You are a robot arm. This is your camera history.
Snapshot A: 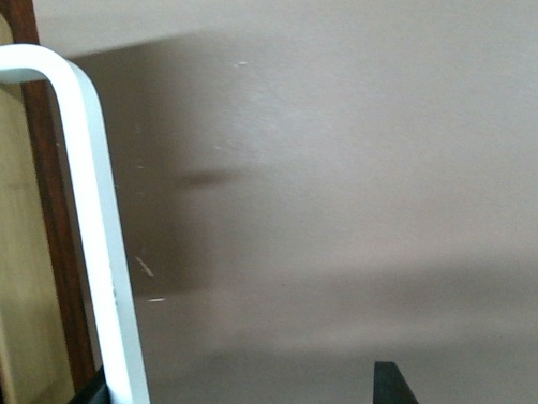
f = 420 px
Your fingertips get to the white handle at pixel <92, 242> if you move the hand 4.7 centimeters left, 5.7 centimeters up and 3.2 centimeters back.
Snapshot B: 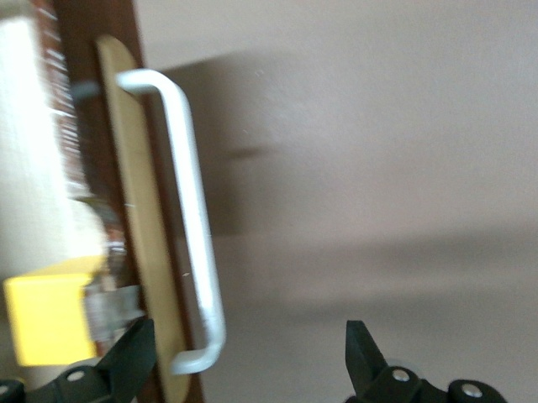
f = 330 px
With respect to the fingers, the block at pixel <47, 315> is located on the left.
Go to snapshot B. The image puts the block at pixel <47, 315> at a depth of 17.1 centimeters.
